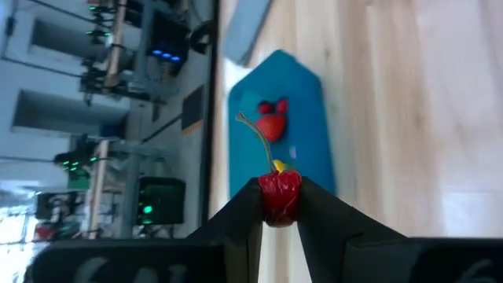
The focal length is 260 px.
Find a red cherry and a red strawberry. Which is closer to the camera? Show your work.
Red cherry: at (280, 184), depth ≈ 9.8 cm
Red strawberry: at (271, 123), depth ≈ 34.8 cm
Compare the depths: 9.8 < 34.8
Answer: red cherry
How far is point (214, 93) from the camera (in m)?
0.567
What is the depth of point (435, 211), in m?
0.201
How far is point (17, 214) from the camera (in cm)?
303.6
